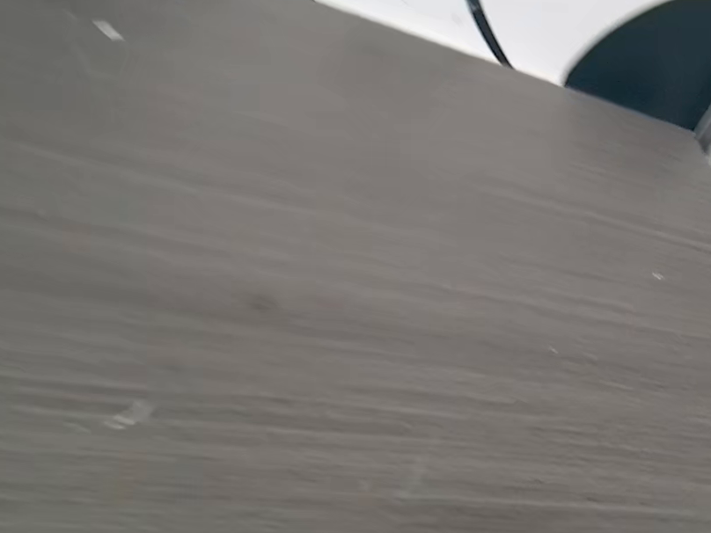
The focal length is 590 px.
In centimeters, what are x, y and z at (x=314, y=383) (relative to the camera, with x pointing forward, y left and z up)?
(21.9, 1.3, -4.0)

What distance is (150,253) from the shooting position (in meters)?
0.248

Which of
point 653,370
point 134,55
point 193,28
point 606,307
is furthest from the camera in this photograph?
point 193,28

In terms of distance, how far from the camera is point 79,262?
239 mm

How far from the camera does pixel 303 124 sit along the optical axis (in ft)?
1.074

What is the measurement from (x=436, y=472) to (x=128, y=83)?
226 mm

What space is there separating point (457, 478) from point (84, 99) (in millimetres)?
225

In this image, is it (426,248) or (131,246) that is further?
(426,248)

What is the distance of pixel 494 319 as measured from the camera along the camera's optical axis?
0.258 metres

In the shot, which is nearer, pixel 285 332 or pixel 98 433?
pixel 98 433

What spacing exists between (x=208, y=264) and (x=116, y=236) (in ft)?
0.108

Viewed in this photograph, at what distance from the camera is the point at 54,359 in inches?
8.30

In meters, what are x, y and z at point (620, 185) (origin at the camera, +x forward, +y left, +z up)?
(0.360, -0.170, 0.050)

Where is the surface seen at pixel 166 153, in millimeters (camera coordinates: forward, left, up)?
(291, 76, 44)

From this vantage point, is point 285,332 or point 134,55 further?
point 134,55

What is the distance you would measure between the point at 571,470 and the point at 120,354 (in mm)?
161

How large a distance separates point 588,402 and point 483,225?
10.6cm

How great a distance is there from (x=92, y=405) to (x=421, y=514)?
10.4 centimetres

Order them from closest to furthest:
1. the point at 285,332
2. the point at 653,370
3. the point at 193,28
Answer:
the point at 285,332, the point at 653,370, the point at 193,28

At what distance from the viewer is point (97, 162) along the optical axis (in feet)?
0.912

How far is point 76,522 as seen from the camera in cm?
17.6

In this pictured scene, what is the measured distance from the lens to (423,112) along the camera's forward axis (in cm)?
36.3

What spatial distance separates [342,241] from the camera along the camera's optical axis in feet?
0.896
